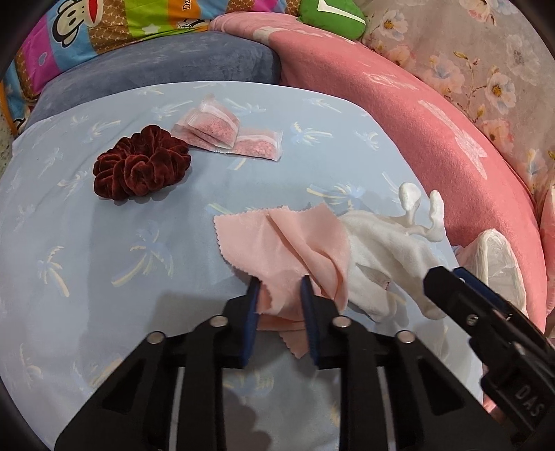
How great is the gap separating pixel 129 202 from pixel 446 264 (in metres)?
0.300

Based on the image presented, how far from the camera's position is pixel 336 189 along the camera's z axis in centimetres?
18.4

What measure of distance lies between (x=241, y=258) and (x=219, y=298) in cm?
2.9

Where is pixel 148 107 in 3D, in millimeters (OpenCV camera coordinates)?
(-163, -146, 192)

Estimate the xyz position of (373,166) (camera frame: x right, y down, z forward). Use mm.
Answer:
(102, -68, 220)

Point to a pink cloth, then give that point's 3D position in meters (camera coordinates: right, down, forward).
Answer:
[284,239], at (0.002, 0.008, 0.139)

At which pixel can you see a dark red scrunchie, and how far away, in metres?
[138, 166], 0.114 metres

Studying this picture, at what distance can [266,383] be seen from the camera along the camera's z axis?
0.097m

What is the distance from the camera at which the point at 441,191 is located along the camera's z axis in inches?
12.01

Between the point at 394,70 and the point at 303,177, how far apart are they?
2.297ft

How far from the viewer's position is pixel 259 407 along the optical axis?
8.8 cm

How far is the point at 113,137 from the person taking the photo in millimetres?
158

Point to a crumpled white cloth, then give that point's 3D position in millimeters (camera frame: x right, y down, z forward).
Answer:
[385, 253], at (65, 17, 124)

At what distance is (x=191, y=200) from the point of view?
145 millimetres

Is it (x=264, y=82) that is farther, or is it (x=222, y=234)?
(x=264, y=82)

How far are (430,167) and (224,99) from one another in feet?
1.159

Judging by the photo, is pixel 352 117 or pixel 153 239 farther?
pixel 352 117

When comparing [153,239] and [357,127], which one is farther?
[357,127]

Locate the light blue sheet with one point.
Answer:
[103, 243]

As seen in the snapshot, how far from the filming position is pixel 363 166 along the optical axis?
0.703ft

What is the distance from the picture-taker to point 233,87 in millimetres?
246
